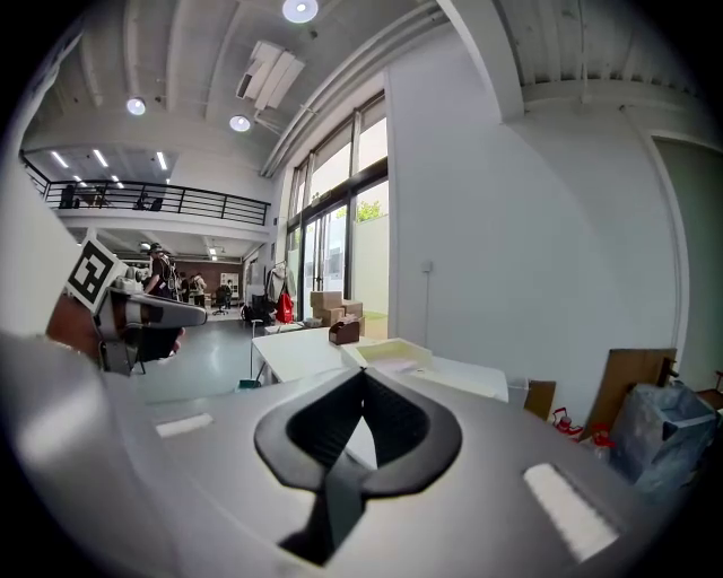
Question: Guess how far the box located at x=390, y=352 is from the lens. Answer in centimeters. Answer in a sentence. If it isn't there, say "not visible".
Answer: The range from the camera to the box located at x=390, y=352 is 78 centimeters.

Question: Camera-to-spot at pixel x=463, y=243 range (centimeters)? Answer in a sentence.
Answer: The image puts the spot at pixel x=463, y=243 at a depth of 112 centimeters.

